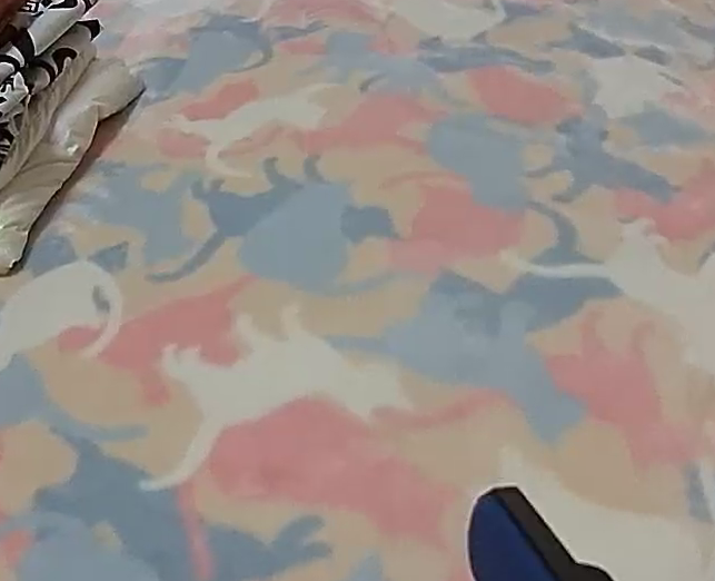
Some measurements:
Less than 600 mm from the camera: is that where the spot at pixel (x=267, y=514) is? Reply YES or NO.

YES

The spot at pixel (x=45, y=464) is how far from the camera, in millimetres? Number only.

343

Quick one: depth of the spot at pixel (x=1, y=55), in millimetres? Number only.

443

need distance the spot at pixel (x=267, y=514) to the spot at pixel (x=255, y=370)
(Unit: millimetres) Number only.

93

